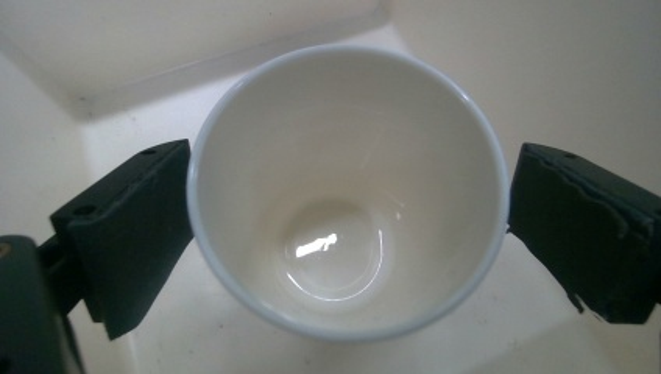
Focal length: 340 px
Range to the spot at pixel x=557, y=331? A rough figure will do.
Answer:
16 centimeters.
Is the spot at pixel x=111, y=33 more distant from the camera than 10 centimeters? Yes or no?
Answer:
Yes.
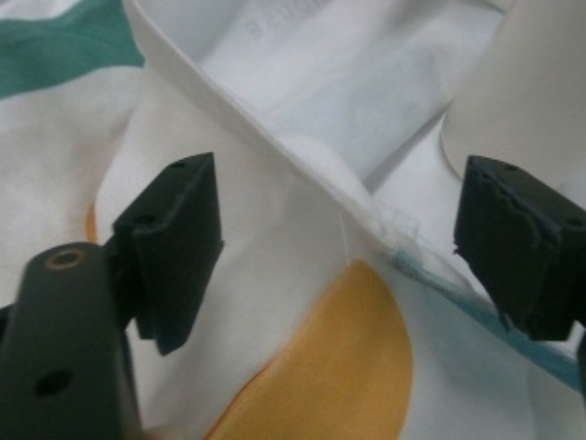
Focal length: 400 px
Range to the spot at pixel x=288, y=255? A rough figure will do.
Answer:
15 centimeters.
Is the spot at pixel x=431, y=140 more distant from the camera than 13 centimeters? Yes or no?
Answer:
Yes.
